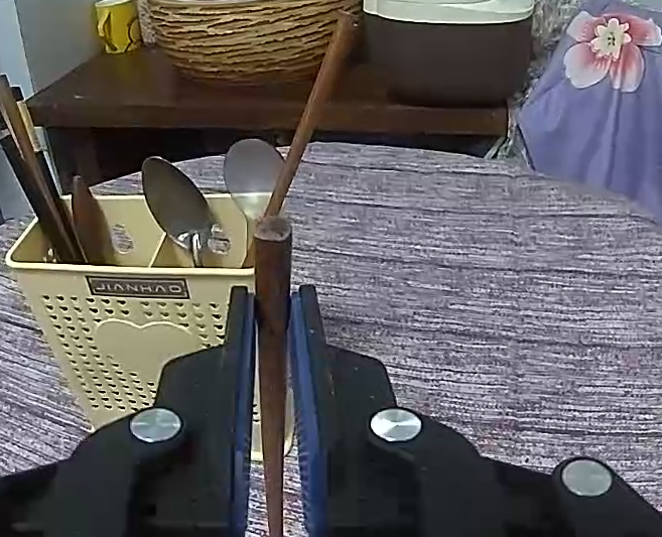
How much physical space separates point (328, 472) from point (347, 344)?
0.381m

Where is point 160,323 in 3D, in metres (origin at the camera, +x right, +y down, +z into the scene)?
(-0.085, 0.030, 0.305)

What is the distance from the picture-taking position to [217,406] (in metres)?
0.085

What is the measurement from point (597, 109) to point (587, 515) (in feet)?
2.552

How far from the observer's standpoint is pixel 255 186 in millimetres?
322

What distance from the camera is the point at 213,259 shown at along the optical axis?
351 millimetres

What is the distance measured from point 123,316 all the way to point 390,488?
25.7 cm

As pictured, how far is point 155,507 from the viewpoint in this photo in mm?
70

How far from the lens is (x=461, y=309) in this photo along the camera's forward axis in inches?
18.70

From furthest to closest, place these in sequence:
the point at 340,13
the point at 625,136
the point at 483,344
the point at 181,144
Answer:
1. the point at 181,144
2. the point at 340,13
3. the point at 625,136
4. the point at 483,344

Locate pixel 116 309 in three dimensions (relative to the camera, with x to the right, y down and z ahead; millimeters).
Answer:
(-108, 23, 303)

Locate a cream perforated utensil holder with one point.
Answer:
(119, 303)

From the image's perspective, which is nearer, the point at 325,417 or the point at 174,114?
the point at 325,417

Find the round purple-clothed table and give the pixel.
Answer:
(522, 333)

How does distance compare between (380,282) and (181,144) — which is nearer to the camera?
(380,282)

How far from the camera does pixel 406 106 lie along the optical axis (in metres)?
0.820

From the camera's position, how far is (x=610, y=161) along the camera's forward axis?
0.742 m

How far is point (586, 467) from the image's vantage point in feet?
0.233
